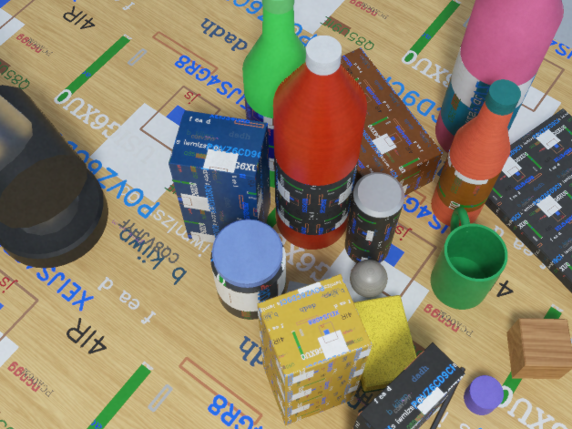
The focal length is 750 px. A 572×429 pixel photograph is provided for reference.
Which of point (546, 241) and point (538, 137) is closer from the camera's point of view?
point (546, 241)

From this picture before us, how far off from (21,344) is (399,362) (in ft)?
1.366

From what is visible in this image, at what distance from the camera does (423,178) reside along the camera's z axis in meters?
0.904

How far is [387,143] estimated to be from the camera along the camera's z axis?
87.2 centimetres

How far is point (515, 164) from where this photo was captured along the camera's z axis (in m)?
0.917

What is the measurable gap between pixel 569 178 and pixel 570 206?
0.038 metres

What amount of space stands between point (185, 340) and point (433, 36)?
21.13 inches

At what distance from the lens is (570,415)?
79.6 centimetres

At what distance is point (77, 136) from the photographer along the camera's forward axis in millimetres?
957

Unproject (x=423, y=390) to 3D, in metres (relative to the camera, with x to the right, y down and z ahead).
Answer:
(0.118, 0.150, 0.636)

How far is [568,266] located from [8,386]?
2.097 feet

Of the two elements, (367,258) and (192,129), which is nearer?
(192,129)

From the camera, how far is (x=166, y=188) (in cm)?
92.2

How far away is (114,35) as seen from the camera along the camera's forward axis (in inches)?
40.63

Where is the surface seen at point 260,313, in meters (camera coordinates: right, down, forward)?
(-0.023, 0.086, 0.649)

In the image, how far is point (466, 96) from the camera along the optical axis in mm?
840
